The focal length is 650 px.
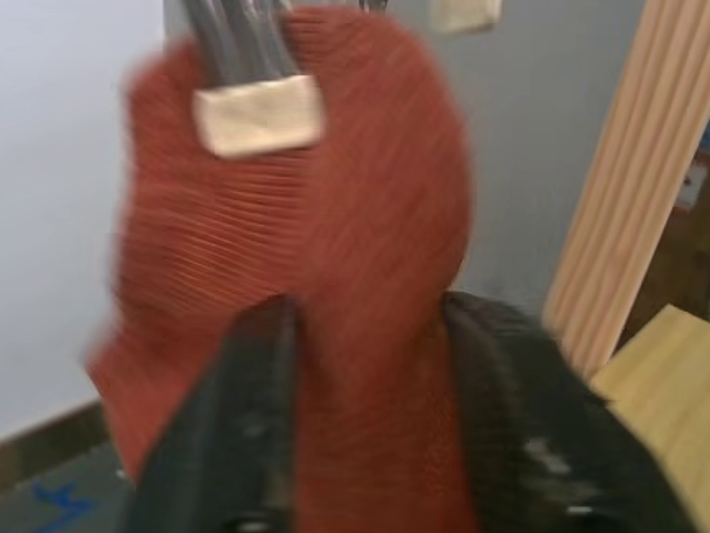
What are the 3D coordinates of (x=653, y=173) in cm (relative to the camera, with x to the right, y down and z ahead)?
(14.9, -4.7, 32.7)

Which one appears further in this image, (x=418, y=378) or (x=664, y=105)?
(x=664, y=105)

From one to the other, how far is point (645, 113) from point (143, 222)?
11.22 inches

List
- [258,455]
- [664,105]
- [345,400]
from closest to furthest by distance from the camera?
[258,455] → [345,400] → [664,105]

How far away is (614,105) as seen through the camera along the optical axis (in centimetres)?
33.1

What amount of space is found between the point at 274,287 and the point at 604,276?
0.304 m

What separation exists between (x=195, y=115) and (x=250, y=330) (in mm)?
39

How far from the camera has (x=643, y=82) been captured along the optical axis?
12.34 inches

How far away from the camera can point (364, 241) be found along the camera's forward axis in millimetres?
94

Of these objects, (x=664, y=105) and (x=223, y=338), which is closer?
(x=223, y=338)

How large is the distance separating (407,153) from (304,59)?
0.072ft

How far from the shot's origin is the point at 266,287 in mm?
98

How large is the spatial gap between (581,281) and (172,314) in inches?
12.05

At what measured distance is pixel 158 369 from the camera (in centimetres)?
10.9

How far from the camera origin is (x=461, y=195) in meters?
0.099

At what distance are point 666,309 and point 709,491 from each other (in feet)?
0.538

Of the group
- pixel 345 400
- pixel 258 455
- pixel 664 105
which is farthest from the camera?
pixel 664 105

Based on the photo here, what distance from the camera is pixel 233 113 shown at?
9.9 centimetres

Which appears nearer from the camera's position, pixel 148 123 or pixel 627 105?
pixel 148 123

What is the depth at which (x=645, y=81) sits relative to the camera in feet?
1.026

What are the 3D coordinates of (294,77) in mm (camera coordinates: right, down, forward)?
(-10, -29, 98)

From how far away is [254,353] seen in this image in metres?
0.079

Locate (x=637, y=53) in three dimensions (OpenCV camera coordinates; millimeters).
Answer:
(134, -102, 312)
